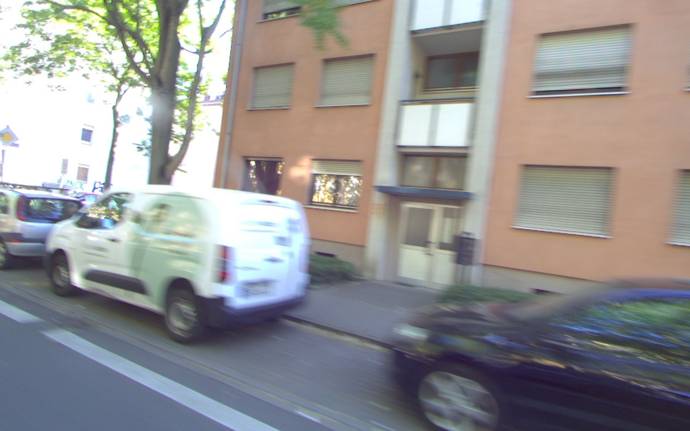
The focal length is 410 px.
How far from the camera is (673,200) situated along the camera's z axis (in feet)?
26.7

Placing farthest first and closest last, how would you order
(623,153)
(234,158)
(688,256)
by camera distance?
1. (234,158)
2. (623,153)
3. (688,256)

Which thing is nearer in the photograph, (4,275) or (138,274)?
(138,274)

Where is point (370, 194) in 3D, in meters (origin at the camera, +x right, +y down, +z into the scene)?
(0.68, -0.56, 11.37)

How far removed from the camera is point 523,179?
9.63 m

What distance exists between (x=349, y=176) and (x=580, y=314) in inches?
377

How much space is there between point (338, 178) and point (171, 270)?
778 centimetres

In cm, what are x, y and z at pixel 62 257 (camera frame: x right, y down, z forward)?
(-427, 62, 616)

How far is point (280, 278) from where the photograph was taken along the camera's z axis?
530 cm

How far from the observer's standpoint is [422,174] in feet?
42.7

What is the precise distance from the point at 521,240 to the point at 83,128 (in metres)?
31.8

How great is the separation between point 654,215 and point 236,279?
8.16m

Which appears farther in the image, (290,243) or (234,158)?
(234,158)

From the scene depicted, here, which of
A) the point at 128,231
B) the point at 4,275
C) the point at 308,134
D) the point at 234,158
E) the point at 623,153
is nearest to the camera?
the point at 128,231

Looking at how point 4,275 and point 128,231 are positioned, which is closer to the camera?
point 128,231

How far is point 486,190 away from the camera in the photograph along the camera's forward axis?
380 inches

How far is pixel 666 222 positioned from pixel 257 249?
314 inches

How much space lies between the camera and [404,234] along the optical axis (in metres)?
11.1

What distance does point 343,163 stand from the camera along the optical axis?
1208 cm

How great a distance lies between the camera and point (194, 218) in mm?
4855

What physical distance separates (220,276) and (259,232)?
0.79m

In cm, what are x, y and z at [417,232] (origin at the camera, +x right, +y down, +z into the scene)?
(190, 44, 1093)

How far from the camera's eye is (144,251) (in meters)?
5.09
